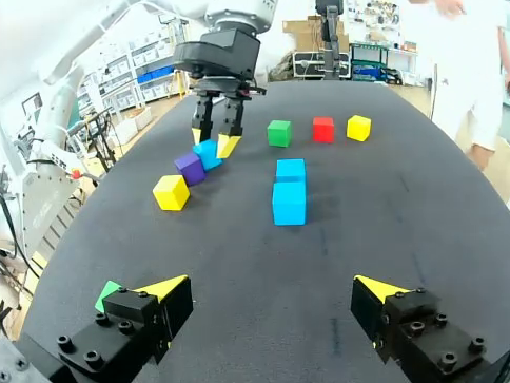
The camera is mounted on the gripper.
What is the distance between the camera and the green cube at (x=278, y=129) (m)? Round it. 0.31 m.
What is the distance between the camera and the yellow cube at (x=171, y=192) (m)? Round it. 0.23 m.
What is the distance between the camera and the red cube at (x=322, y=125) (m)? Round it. 0.32 m.
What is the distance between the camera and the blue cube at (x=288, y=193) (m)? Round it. 0.21 m.
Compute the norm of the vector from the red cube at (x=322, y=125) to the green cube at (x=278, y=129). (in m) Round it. 0.07 m.
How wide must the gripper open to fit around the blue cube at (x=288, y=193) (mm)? 30 mm.
